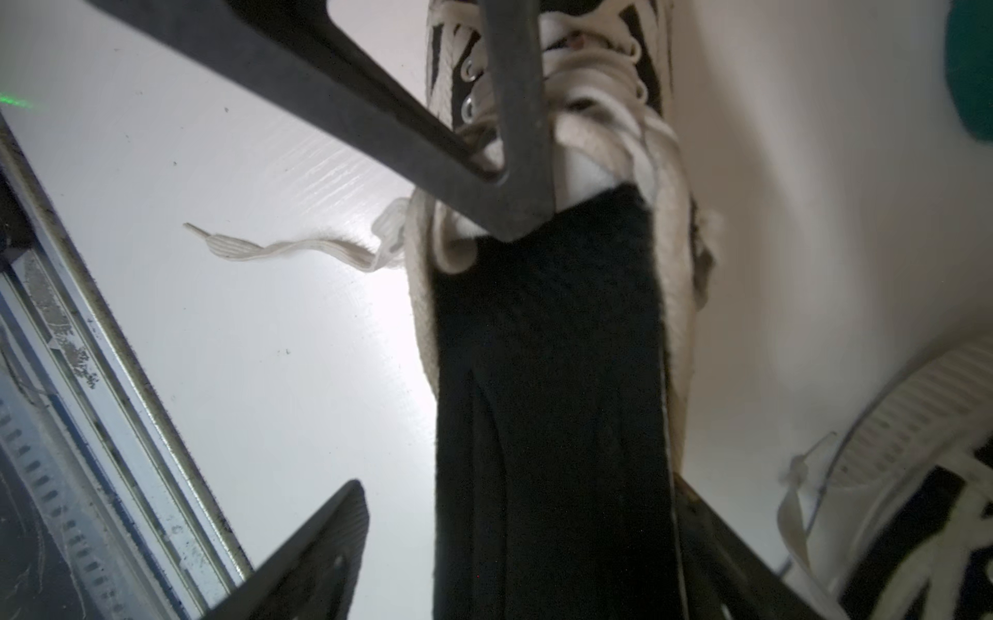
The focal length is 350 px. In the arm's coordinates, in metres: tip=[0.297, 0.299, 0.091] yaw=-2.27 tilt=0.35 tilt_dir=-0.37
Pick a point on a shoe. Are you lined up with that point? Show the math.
Shoe: pixel (908, 442)
Going straight down, the gripper lands at: (524, 385)
Error right in the picture ≈ 0.151 m
Error up in the picture ≈ -0.005 m
Picture right, in the arm's axes = (cos(yaw), sin(yaw)) = (cos(-2.27), sin(-2.27)) = (-0.644, -0.765)
Picture up, in the arm's axes = (-sin(yaw), cos(yaw)) = (0.765, -0.644)
Move = error right · picture right + error up · picture up = 0.151 · (-0.644, -0.765) + (-0.005) · (0.765, -0.644) = (-0.101, -0.112) m
New position = tip + move = (0.297, 0.299) + (-0.101, -0.112) = (0.196, 0.187) m
Length of the move = √((-0.101)² + (-0.112)²) = 0.151 m
Lined up (within 0.02 m)? 0.151 ≥ 0.02, so no
